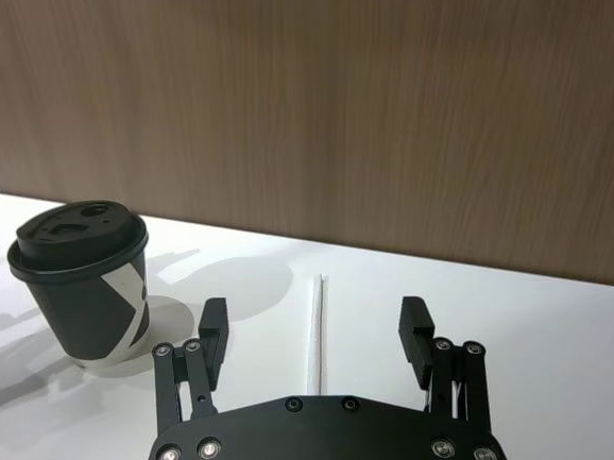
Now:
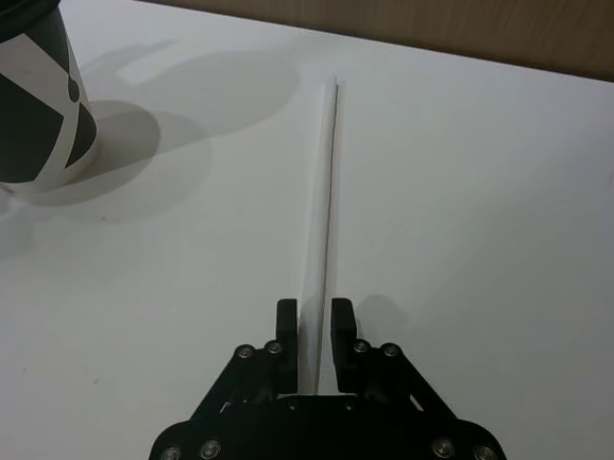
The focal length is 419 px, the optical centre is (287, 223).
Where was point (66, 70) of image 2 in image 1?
[143, 280]
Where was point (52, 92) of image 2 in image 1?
[133, 295]
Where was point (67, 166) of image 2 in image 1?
[130, 345]
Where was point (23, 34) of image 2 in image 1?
[129, 262]
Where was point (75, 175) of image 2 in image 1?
[133, 353]
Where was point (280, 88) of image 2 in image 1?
[280, 283]
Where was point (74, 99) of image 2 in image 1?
[143, 298]
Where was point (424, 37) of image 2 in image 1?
[380, 243]
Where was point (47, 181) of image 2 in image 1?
[113, 358]
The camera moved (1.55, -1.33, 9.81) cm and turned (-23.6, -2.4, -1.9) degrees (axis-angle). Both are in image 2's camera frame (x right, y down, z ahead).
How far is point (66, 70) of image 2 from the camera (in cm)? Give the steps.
Match in image 1: (143, 280)
Lens distortion: small
Without the rotation = (143, 280) rotated by (23.6, 2.4, 1.9) degrees = (159, 100)
Disparity in x = 159 - 66 = 93 px
Pixels from centre = 159 - 287 = -128 px
Depth = (focal length * move right - pixels from centre * move ahead) / disparity = (419 * 1.55 - (-128) * 9.81) / 93 = (649.45 - (-1255.68)) / 93 = 1905.13 / 93 = 20.5 cm
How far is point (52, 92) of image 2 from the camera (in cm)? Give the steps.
Match in image 1: (133, 295)
Lens distortion: small
Without the rotation = (133, 295) rotated by (23.6, 2.4, 1.9) degrees = (151, 115)
Disparity in x = 151 - 52 = 99 px
Pixels from centre = 151 - 287 = -136 px
Depth = (focal length * move right - pixels from centre * move ahead) / disparity = (419 * 1.55 - (-136) * 9.81) / 99 = (649.45 - (-1334.16)) / 99 = 1983.61 / 99 = 20.0 cm
